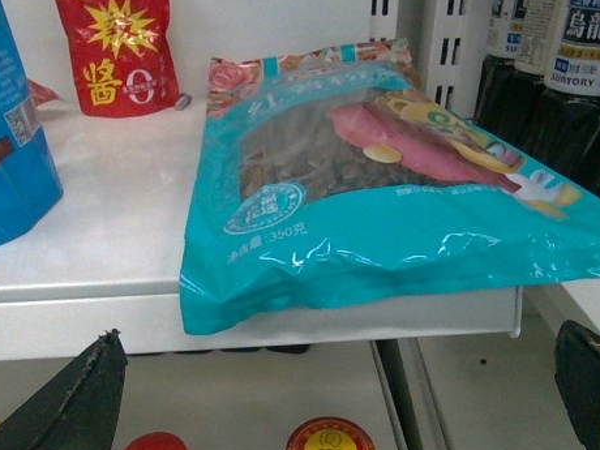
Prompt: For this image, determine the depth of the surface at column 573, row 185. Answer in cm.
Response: I'd say 26.6 cm.

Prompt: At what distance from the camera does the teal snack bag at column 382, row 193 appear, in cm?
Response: The depth is 24.2 cm.

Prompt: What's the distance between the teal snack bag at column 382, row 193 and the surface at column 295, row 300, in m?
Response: I get 0.064 m.

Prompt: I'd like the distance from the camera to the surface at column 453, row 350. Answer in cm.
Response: 62.9 cm or so.

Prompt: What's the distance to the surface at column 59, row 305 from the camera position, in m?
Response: About 0.245 m.

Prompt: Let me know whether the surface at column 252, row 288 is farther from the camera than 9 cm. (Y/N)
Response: Y

